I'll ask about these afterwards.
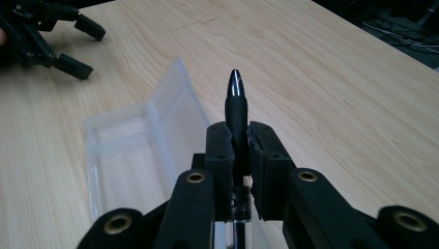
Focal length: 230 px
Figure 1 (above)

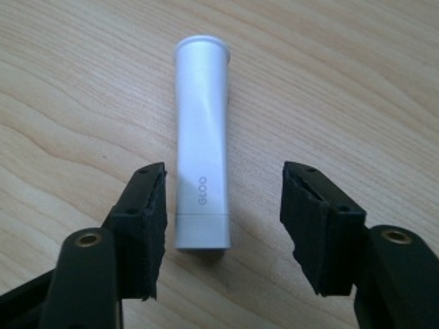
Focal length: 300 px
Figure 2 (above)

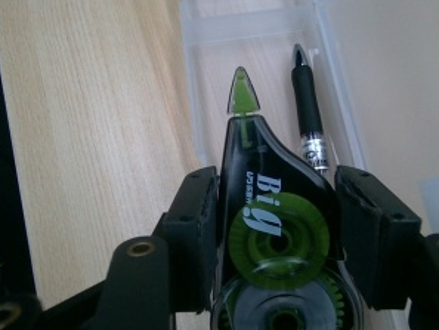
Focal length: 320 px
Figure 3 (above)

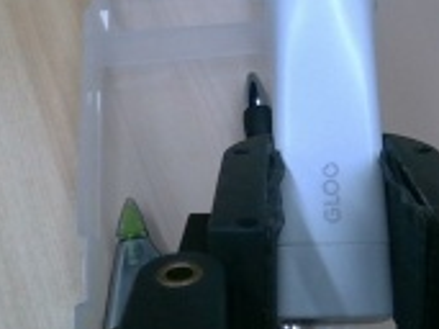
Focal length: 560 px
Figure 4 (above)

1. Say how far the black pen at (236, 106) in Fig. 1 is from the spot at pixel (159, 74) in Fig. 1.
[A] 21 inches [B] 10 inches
[B]
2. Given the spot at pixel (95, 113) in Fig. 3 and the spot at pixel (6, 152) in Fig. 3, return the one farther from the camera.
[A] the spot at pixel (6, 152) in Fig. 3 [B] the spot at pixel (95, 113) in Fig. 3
[A]
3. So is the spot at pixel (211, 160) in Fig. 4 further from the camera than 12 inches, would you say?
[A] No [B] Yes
[A]
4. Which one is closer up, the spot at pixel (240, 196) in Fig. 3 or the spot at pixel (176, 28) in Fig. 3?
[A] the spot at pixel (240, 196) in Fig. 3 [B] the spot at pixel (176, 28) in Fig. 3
[A]
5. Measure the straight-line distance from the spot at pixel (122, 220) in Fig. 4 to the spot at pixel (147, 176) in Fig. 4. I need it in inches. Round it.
1 inch
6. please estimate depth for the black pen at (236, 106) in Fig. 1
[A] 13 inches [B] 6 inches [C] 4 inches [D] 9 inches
[C]
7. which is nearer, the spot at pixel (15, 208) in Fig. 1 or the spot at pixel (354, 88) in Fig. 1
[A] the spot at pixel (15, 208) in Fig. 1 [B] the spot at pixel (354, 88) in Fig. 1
[A]
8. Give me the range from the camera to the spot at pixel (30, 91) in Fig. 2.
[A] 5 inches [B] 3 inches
[A]
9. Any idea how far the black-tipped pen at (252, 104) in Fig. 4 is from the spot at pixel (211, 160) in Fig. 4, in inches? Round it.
1 inch
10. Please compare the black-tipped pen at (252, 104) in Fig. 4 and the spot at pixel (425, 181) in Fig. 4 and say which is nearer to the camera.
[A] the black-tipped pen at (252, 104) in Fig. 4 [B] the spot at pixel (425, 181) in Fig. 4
[B]
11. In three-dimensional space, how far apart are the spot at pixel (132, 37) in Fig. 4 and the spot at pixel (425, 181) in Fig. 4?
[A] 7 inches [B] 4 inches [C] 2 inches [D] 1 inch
[A]
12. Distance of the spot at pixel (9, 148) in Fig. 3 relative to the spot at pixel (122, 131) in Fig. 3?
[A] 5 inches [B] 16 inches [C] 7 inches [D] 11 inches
[A]
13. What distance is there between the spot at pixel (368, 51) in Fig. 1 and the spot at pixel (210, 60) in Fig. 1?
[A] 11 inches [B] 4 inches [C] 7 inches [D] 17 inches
[A]
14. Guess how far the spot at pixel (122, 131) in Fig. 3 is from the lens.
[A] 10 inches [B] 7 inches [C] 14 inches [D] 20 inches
[B]
